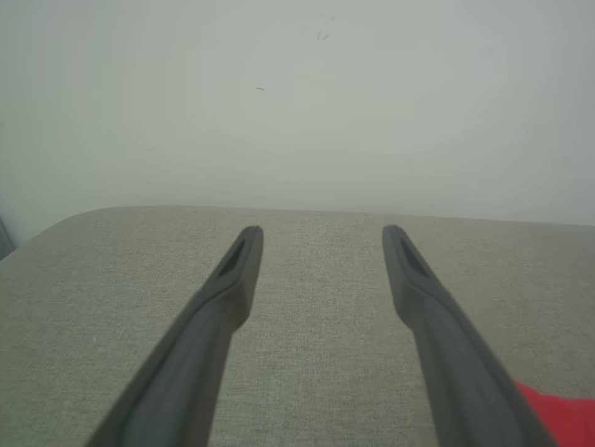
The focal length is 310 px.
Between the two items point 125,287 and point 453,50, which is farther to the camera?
point 453,50

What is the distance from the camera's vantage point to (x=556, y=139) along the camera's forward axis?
0.55 m

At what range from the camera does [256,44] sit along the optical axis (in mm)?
519

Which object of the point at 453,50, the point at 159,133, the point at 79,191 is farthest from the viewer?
the point at 79,191

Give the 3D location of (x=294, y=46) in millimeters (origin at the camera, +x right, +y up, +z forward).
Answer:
(-6, 305, 515)

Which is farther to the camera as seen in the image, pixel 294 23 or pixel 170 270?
pixel 294 23

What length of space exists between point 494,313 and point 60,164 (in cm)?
81.7

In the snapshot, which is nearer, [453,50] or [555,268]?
[555,268]

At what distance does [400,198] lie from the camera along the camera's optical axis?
64.1 centimetres

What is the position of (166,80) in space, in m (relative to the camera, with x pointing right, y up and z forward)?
(-0.236, 0.259, 0.564)

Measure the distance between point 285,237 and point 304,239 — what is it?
0.03 meters

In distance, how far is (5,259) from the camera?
1.310 ft

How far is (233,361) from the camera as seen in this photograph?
0.834 ft

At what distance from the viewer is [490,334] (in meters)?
0.27

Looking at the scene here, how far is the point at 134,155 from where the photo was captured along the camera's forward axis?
64.5cm

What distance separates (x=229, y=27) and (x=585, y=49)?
636 mm

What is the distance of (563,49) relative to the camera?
469 millimetres

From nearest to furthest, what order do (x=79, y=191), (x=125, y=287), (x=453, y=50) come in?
(x=125, y=287)
(x=453, y=50)
(x=79, y=191)

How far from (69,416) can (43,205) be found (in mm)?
674

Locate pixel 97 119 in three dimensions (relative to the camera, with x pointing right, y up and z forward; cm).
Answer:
(-38.3, 20.1, 61.4)

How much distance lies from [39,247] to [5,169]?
0.43m

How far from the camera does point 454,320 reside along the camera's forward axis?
67 millimetres

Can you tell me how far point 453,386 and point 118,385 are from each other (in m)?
0.26
